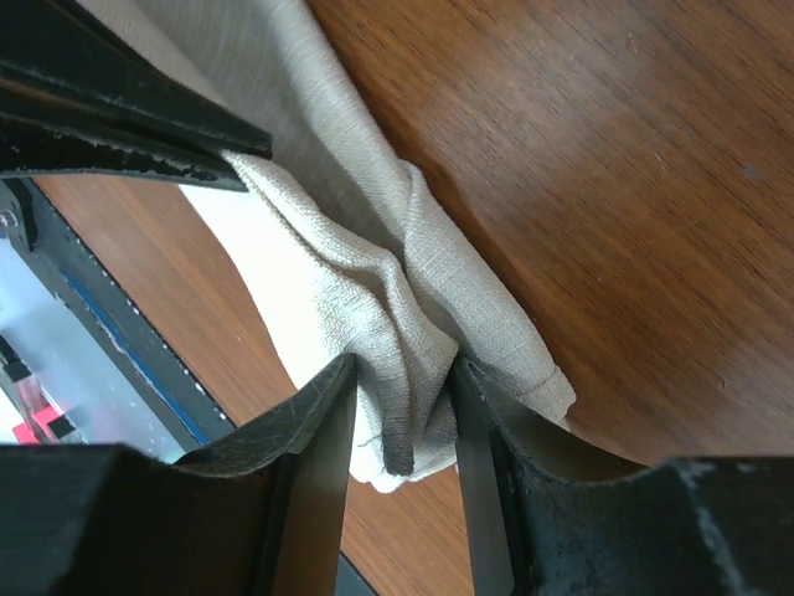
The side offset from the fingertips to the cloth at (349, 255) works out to 13 mm left.
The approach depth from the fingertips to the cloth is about 7 mm.
